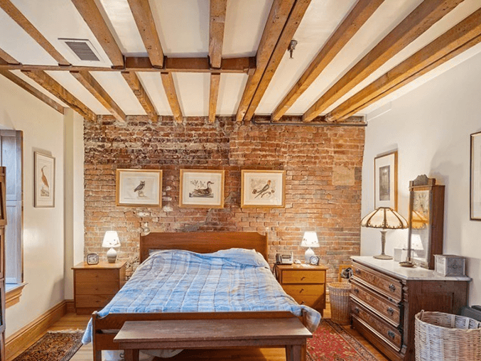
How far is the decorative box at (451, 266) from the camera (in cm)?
268.9
